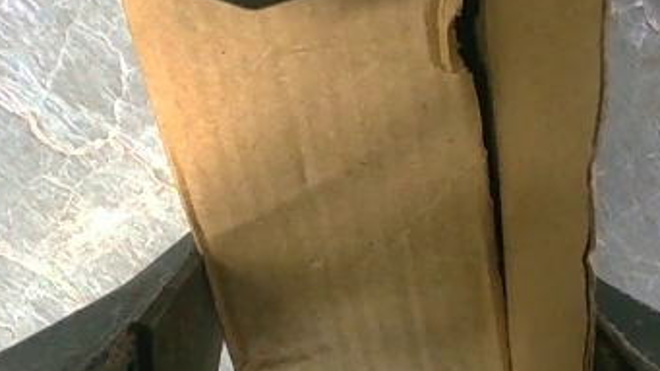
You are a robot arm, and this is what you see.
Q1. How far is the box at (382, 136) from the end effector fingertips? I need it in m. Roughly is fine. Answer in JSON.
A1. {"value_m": 0.04}

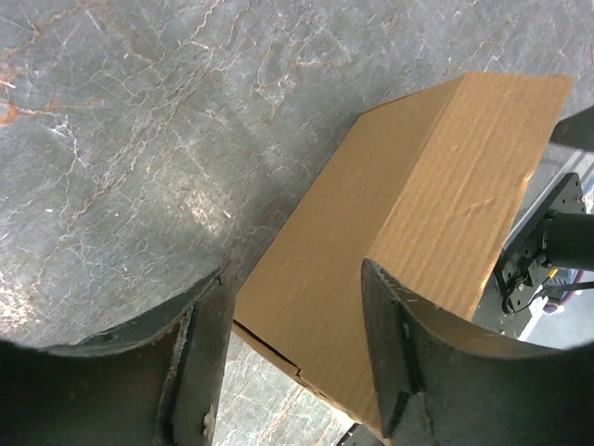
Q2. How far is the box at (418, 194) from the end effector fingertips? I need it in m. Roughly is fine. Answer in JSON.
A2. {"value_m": 0.07}

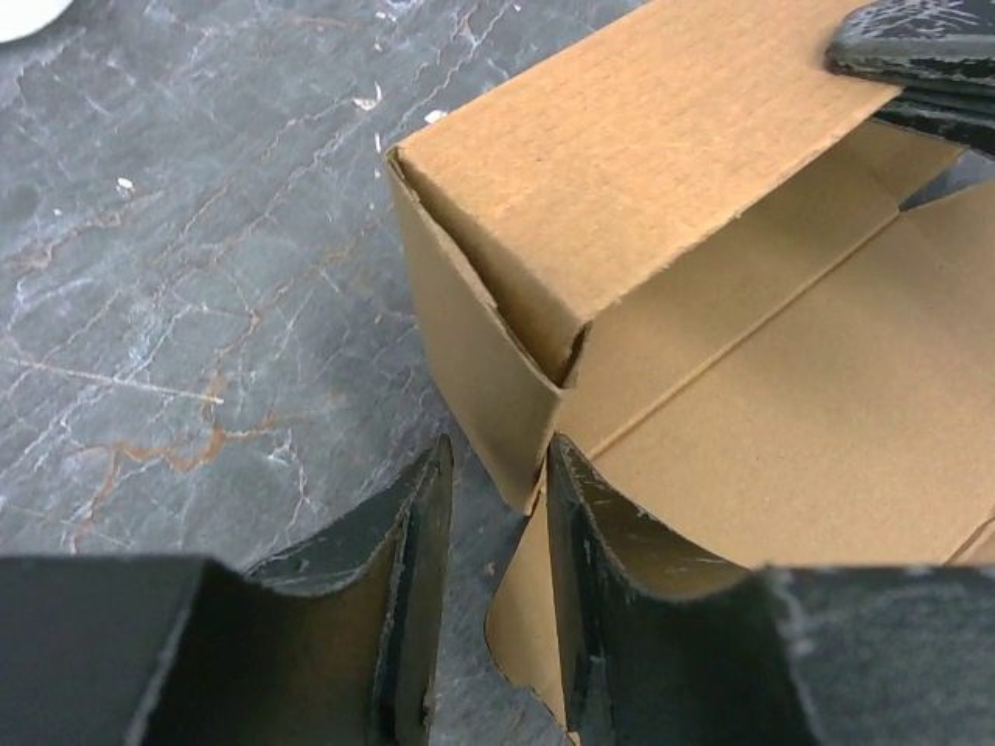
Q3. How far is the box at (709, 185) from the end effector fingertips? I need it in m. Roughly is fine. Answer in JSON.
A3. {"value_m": 0.08}

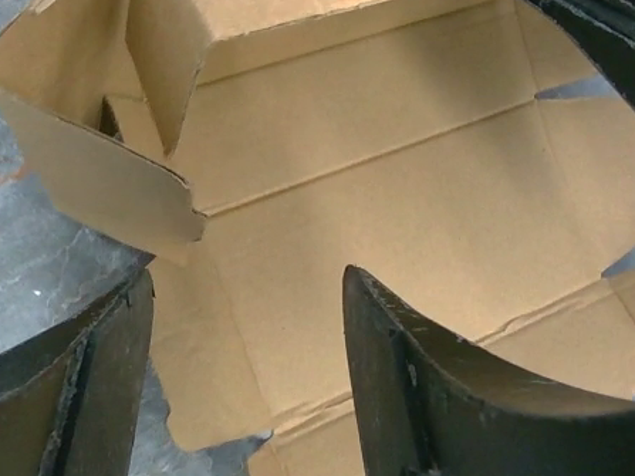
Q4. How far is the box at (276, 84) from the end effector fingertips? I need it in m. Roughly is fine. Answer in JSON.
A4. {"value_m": 0.11}

